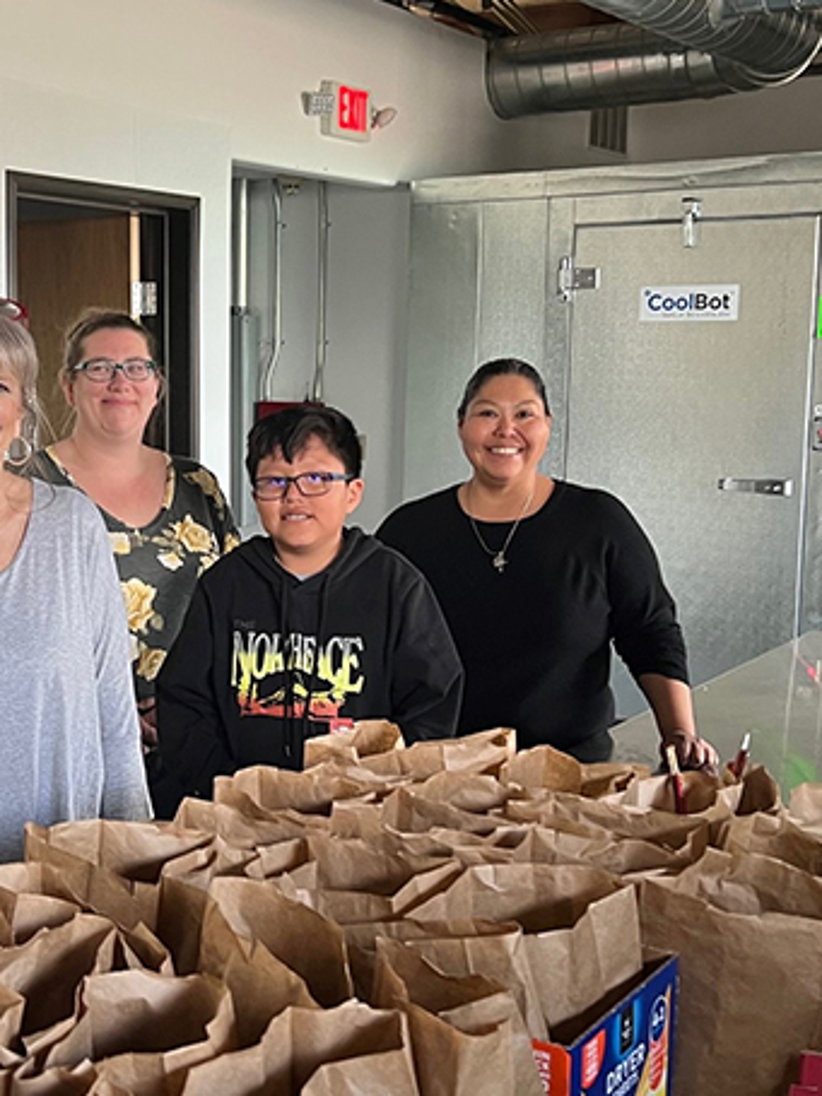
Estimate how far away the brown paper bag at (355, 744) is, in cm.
145.8
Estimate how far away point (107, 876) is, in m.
1.170
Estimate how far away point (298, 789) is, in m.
1.315
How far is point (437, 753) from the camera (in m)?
1.394
